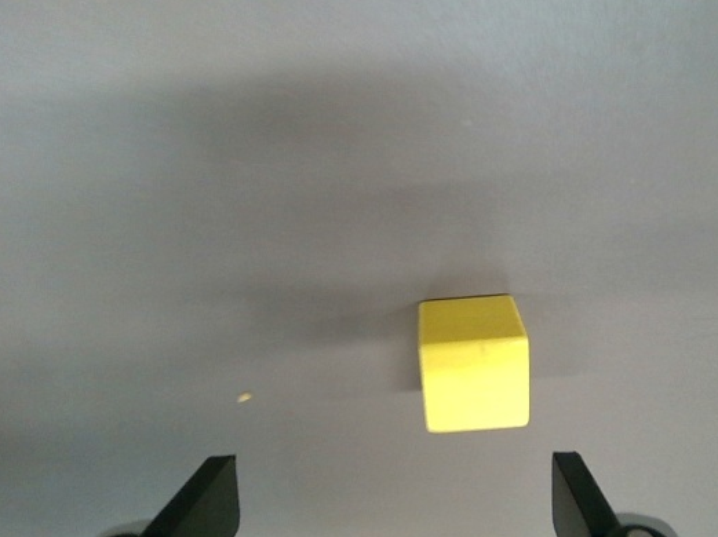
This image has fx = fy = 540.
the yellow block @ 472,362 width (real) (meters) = 0.051
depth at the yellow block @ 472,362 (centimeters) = 25.0
